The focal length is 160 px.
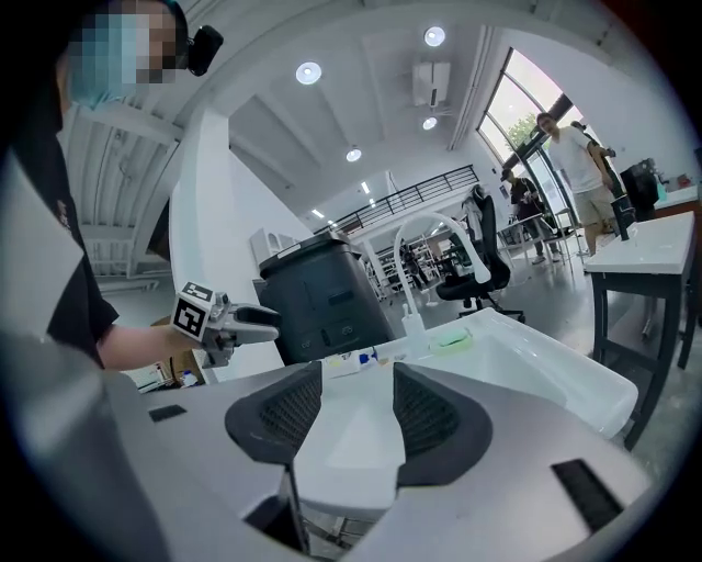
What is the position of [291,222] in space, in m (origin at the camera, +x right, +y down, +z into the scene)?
(-1.270, -1.240, 3.139)

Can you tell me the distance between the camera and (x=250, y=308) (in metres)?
0.310

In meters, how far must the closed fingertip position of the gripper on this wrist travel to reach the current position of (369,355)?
0.434

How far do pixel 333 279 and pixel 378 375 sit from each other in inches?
19.69

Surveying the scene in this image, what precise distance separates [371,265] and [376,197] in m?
2.642

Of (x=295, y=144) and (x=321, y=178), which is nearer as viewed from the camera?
(x=295, y=144)

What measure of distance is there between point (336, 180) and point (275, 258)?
606.3cm

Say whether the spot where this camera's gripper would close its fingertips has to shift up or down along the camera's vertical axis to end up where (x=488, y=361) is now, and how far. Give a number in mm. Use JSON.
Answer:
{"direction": "down", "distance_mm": 151}

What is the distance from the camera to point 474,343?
367mm

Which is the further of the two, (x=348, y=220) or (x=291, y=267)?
(x=348, y=220)

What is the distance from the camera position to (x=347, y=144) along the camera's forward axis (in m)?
4.705

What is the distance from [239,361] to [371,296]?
0.668 m

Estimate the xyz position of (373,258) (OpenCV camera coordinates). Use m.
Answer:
(0.675, -0.844, 5.579)

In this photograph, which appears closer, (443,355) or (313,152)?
(443,355)

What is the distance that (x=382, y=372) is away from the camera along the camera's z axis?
443 mm

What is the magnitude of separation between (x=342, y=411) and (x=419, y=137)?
753.2 cm

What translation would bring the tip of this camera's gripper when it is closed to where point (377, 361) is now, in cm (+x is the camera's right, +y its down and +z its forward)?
(8.2, 19.1, 37.8)

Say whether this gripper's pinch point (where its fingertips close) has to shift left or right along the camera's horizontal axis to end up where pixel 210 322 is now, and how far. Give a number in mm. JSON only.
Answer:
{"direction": "left", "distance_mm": 230}

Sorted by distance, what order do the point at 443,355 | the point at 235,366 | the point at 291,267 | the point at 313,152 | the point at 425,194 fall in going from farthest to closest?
the point at 425,194
the point at 313,152
the point at 291,267
the point at 235,366
the point at 443,355

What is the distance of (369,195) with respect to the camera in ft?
19.083

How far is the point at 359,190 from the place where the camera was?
5741 mm

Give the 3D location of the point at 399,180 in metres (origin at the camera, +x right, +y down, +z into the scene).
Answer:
(1.707, -3.806, 5.451)

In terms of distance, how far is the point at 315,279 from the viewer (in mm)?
813

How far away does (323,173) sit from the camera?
5443mm

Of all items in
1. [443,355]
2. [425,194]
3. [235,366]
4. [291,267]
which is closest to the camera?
[443,355]

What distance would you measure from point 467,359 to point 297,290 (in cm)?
76.4

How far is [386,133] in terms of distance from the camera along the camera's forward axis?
178.38 inches
